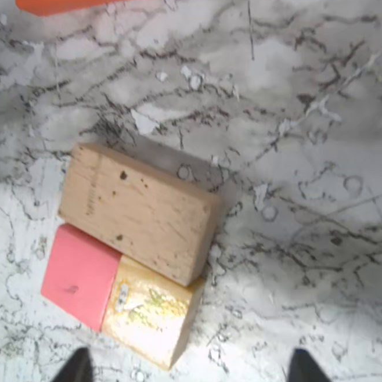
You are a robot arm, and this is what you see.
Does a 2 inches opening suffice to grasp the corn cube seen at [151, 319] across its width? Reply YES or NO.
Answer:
YES
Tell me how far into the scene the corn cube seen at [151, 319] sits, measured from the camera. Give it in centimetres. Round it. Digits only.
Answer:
14
